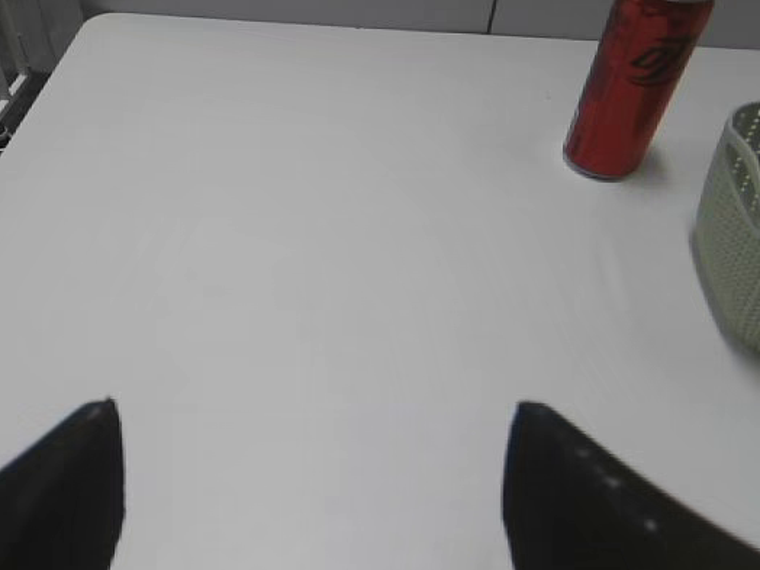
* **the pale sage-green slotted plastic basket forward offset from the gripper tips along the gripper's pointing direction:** 29.6 cm
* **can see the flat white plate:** NO
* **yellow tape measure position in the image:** no yellow tape measure in view
